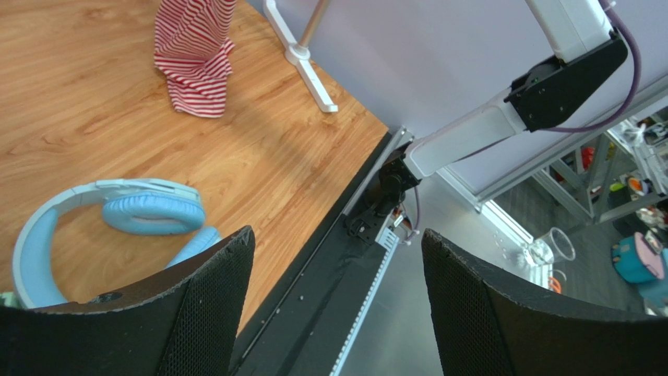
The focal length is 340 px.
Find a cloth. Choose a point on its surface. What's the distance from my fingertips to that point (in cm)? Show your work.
Where the fingertips would meet: at (336, 234), depth ≈ 14.9 cm
Cloth: at (193, 43), depth ≈ 60.0 cm
Ahead = object depth − fingertip depth = 60.0 − 14.9 = 45.1 cm
Right of the fingertips ≈ -25.7 cm
Down from the fingertips ≈ -28.2 cm
Straight-line distance = √(ahead² + right² + down²) = √(45.1² + (-25.7)² + (-28.2)²) = 59.1 cm
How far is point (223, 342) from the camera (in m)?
0.109
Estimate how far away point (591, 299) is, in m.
2.637
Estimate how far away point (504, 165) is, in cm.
86.6
